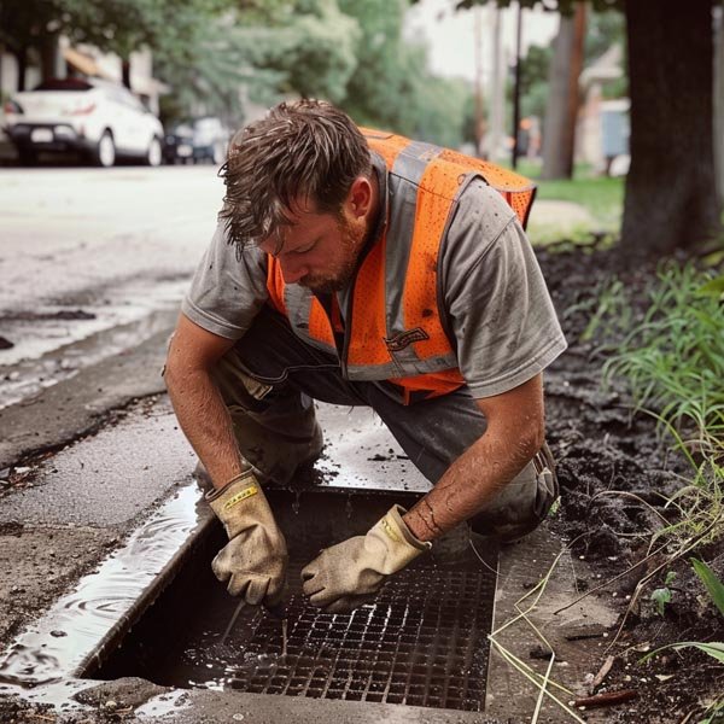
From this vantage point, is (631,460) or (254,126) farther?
(631,460)

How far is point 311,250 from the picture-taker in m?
2.28

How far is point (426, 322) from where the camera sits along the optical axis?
8.04 feet

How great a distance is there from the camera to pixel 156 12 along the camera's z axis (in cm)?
2458

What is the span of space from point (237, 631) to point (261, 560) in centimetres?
44

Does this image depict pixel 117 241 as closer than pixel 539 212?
Yes

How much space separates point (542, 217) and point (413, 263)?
9501 mm

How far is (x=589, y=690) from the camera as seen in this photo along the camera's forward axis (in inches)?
87.4

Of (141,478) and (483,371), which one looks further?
(141,478)

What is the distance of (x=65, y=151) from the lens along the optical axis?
19.3m

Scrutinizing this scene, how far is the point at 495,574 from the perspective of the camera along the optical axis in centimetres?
307

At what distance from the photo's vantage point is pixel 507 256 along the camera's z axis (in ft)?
7.52

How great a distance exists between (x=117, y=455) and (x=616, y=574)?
162 cm

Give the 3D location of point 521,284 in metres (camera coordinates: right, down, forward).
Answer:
(0.34, -0.17, 2.31)

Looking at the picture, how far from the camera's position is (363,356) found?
2.59 meters

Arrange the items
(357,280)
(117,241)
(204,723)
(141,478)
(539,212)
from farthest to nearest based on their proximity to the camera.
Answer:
(539,212)
(117,241)
(141,478)
(357,280)
(204,723)

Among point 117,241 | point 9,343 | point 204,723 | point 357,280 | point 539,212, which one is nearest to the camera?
point 204,723

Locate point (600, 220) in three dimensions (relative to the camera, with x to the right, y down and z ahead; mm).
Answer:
(2460, -1463, 11180)

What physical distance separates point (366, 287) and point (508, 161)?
4047cm

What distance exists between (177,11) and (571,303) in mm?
22138

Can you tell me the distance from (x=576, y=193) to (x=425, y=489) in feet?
44.3

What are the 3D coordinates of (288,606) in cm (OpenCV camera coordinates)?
(-20, 68, 299)

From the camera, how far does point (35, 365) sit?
15.2 ft
